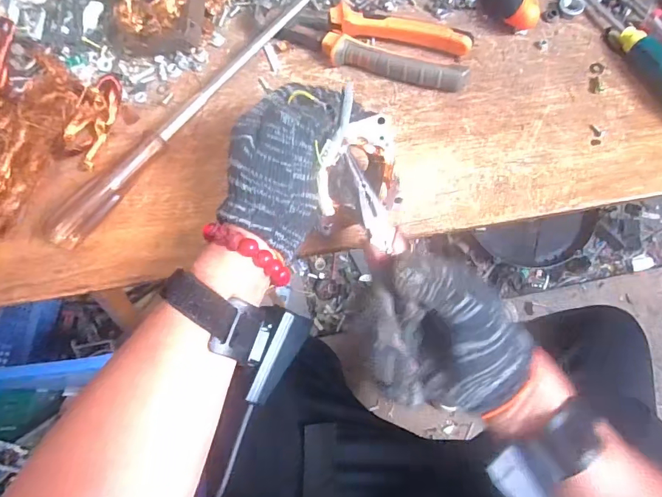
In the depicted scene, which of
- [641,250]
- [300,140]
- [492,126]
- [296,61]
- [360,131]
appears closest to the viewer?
[300,140]

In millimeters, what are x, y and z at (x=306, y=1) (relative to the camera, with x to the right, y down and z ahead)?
(-21, -229, 401)

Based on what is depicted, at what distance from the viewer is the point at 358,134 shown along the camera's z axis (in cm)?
30.4

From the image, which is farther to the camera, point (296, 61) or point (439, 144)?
point (296, 61)

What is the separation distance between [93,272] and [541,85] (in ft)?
1.35

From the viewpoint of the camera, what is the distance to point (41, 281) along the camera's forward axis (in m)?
0.37

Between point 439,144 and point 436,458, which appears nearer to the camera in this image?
point 439,144

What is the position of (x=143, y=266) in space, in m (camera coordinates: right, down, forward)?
(-0.150, 0.014, 0.371)

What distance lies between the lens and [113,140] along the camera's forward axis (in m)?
0.40

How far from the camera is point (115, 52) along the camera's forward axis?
428 millimetres

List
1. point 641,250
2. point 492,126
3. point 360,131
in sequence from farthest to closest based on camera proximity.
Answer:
point 641,250 > point 492,126 > point 360,131

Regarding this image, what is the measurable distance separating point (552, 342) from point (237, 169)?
1.430ft

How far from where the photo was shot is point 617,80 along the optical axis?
356 millimetres

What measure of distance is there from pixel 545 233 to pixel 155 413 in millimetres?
999

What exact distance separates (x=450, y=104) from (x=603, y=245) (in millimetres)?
905

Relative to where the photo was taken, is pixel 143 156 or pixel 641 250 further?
pixel 641 250

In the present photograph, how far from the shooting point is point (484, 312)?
0.27 m

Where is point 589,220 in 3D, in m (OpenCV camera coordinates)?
(0.630, -0.068, 0.986)

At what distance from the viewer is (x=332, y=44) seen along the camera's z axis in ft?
1.23

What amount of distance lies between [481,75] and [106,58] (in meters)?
0.35

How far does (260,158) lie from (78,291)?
201 mm

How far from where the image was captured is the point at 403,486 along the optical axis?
41.8 cm

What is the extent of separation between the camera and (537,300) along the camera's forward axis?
984 millimetres
